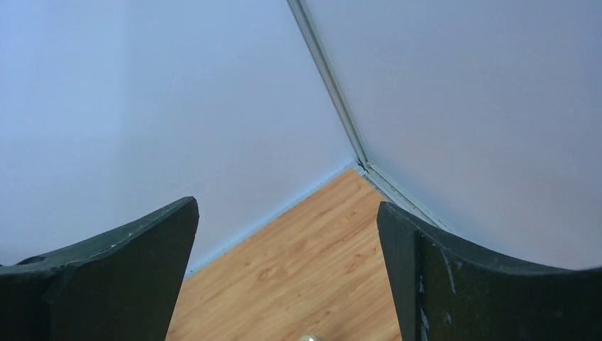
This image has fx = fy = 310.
Question: If I'm looking through this camera, how far away is point (165,281), in inches? Leave out the unit.
Answer: 5

Question: If I'm looking through this camera, how far away is point (527,133), in inches? Leave out the unit.
Answer: 13

Question: Please tell me the depth of point (475,168) as seen from the camera. In inches, please. Leave out the unit.
Answer: 17

Question: Verify: point (219,158) has smaller depth from the camera than point (578,72). True or false?
Answer: false

